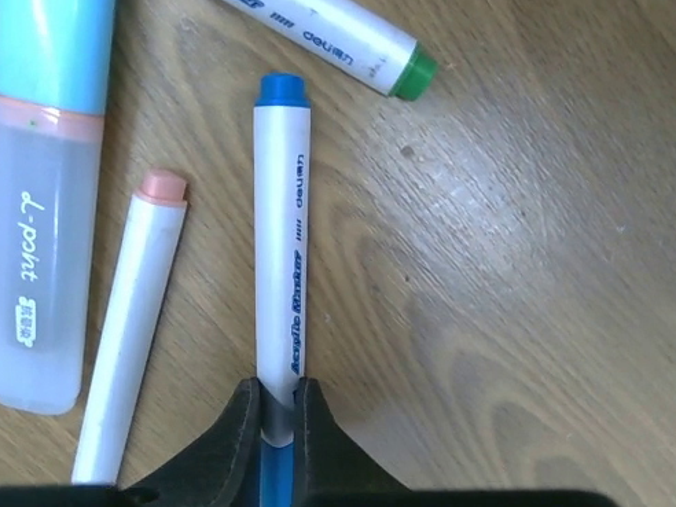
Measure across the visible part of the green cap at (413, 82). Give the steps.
Actual span: about 1.0 cm
Edge pixels: (404, 99), (428, 55)
Apparent span = sqrt((428 - 404)^2 + (99 - 55)^2) = 50 px
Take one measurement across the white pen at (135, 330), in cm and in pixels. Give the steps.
Actual span: about 1.3 cm
Edge pixels: (105, 323), (153, 335)
Apparent span = sqrt((153 - 105)^2 + (335 - 323)^2) = 49 px
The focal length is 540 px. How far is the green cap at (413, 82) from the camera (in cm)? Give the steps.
Depth = focal length * actual span / apparent span = 540 * 1.0 / 50 = 10.8 cm
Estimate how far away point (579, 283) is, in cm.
14.2
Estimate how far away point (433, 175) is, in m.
0.133
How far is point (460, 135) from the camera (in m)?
0.130
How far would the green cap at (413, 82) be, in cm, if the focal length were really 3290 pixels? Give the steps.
Depth = focal length * actual span / apparent span = 3290 * 1.0 / 50 = 65.8 cm
